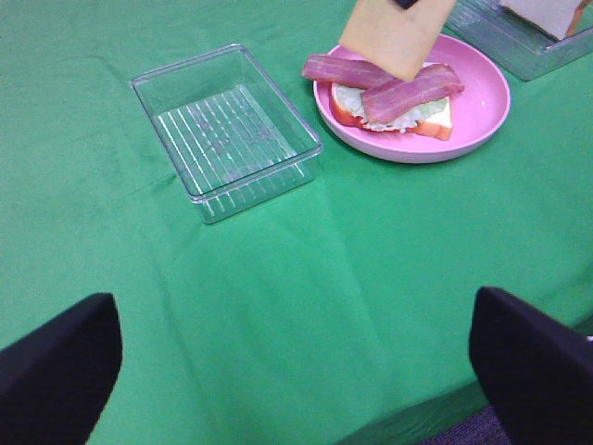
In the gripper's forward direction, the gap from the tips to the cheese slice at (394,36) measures 339mm.
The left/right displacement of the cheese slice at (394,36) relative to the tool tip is 95mm right.
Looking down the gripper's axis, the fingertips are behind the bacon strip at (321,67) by 433mm.
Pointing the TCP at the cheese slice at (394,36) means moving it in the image up.
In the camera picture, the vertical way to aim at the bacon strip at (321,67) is up.
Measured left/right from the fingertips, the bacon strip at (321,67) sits 37mm right.
